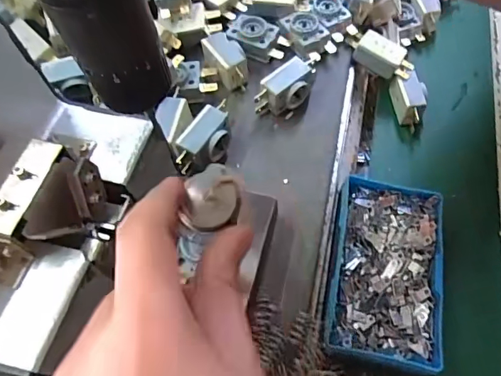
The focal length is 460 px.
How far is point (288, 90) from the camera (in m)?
0.327
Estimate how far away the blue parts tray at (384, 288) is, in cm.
30.0
